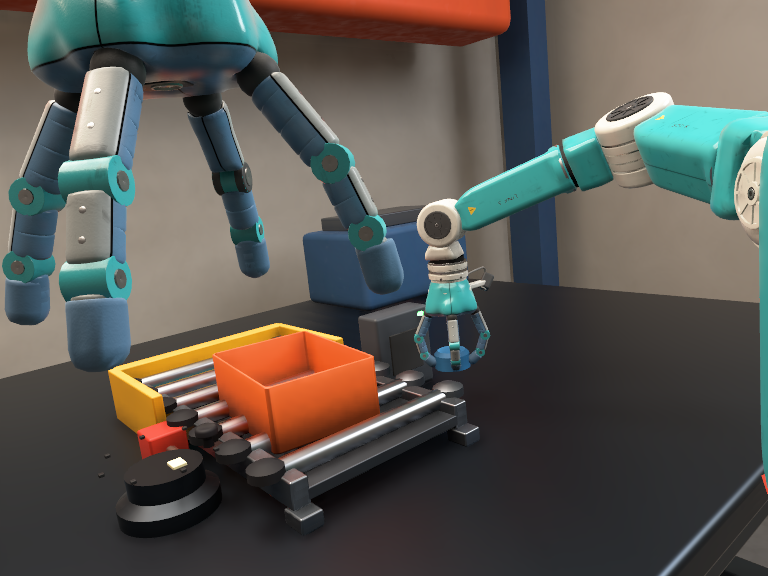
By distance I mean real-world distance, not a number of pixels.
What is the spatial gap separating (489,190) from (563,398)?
348mm

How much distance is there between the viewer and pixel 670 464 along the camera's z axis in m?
0.699

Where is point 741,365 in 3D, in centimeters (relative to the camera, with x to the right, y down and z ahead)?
(59.0, 12.8, 97.8)

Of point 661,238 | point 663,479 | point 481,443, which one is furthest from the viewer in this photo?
point 661,238

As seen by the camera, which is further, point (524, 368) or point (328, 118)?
point (328, 118)

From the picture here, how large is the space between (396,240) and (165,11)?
1.501 meters

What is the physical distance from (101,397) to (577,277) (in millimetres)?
2187

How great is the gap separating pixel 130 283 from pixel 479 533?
53.2 cm

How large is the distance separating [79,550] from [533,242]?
6.971 feet

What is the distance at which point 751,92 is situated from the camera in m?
2.090

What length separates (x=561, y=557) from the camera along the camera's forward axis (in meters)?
0.557

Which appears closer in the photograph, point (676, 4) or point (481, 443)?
point (481, 443)

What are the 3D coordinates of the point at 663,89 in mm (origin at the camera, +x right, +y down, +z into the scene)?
(1091, -775, 2312)

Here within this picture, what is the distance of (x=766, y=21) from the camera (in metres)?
2.015

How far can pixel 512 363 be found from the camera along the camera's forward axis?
1106mm

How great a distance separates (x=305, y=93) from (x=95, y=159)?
2157 mm

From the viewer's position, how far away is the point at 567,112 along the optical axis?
264.1 centimetres

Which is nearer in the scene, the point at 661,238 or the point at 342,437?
the point at 342,437

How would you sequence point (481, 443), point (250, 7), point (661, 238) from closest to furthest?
point (250, 7)
point (481, 443)
point (661, 238)

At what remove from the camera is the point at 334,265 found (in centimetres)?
171.0

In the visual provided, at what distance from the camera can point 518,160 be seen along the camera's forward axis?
2.460 m

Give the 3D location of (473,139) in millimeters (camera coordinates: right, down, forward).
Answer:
(424, -704, 2809)

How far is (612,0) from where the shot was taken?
94.20 inches
